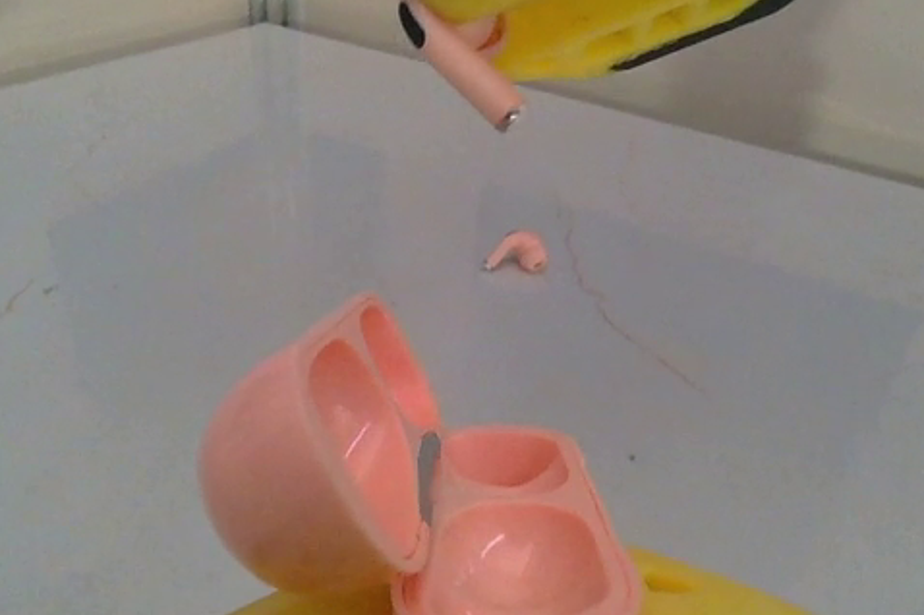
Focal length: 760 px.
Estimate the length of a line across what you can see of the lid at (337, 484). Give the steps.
Real span ≈ 2.0 cm
Opposite edges: (271, 358), (387, 578)
Span in pixels = √((387 − 271)² + (578 − 358)²) = 249 px
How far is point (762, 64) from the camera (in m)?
0.595
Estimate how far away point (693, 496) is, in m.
0.258
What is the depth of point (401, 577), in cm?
6.4
